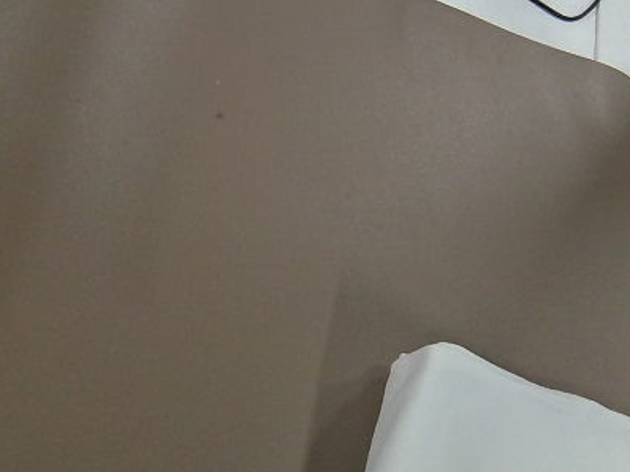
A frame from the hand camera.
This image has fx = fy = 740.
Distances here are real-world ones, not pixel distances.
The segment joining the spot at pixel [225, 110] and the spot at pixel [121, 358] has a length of 12.3 cm.
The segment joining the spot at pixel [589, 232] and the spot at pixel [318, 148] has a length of 15.8 cm.
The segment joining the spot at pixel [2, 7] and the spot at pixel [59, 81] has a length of 4.2 cm.
